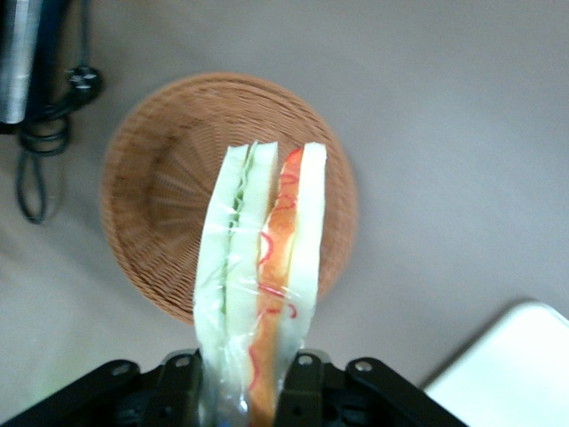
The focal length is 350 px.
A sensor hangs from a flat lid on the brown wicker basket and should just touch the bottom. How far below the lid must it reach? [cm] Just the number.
4.8
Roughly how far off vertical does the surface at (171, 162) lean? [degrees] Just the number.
83
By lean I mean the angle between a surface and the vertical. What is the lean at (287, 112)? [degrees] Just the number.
40
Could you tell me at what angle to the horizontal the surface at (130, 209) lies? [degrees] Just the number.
59
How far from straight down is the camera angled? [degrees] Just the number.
13
